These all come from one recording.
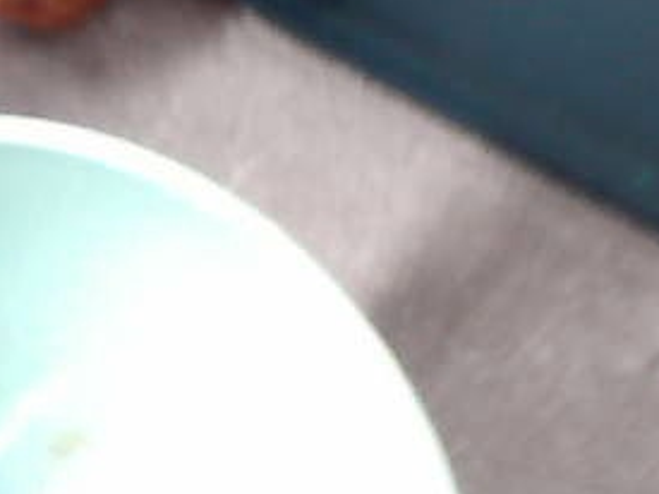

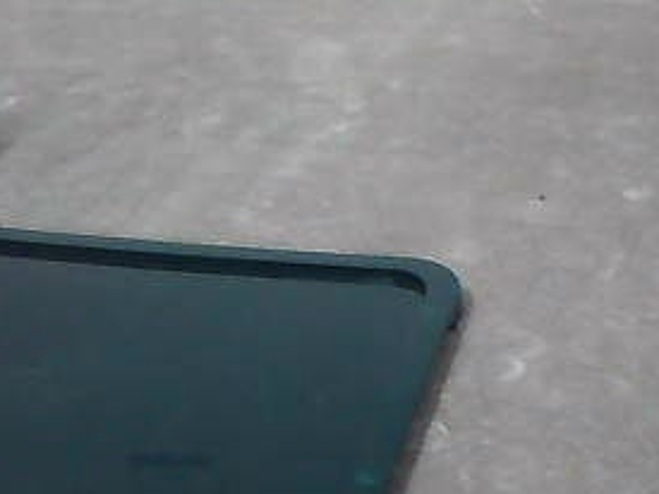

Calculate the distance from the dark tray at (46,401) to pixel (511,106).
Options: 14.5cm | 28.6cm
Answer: 28.6cm
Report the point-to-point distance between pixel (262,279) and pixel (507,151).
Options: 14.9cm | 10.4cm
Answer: 14.9cm
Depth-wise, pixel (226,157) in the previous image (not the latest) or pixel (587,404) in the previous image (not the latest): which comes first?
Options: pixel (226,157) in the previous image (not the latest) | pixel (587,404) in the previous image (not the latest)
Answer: pixel (587,404) in the previous image (not the latest)
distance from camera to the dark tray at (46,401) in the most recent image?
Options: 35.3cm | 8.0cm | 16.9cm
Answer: 35.3cm
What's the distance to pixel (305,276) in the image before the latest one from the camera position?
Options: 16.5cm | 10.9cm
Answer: 10.9cm
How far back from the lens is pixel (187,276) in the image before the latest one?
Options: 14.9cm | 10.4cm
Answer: 14.9cm
